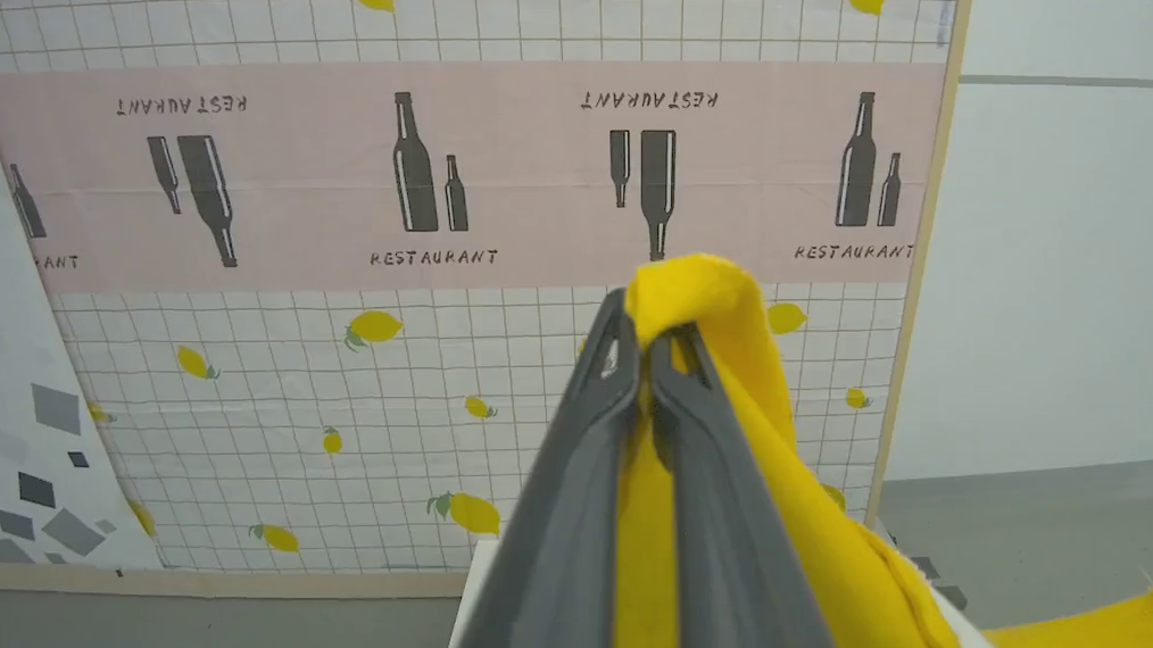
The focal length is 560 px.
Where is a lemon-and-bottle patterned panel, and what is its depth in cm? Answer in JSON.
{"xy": [447, 162], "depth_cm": 71.2}
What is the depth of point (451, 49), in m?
0.67
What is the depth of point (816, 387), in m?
0.86
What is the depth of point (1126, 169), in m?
0.95
